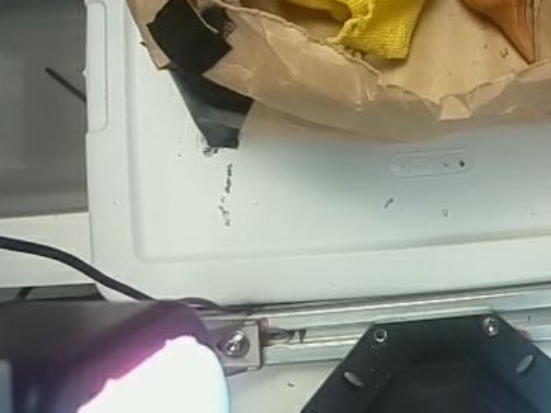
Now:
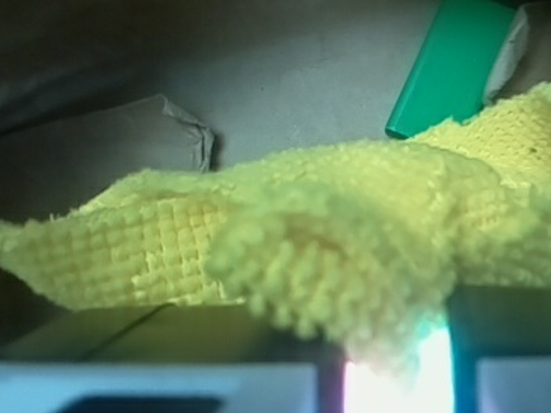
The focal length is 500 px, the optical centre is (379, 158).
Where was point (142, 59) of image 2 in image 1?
out of view
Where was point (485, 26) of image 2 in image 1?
out of view
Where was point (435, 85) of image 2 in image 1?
out of view
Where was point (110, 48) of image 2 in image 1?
out of view
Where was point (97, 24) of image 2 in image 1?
out of view
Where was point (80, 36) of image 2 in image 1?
out of view
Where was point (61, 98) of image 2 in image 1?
out of view
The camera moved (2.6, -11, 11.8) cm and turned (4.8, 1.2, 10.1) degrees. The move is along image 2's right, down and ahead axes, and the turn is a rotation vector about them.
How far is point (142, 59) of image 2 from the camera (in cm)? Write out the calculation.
Match in image 1: out of view, so can't triangulate
Depth ≈ 18.8 cm
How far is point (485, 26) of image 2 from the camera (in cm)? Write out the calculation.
Match in image 1: out of view, so can't triangulate
Depth ≈ 18.0 cm
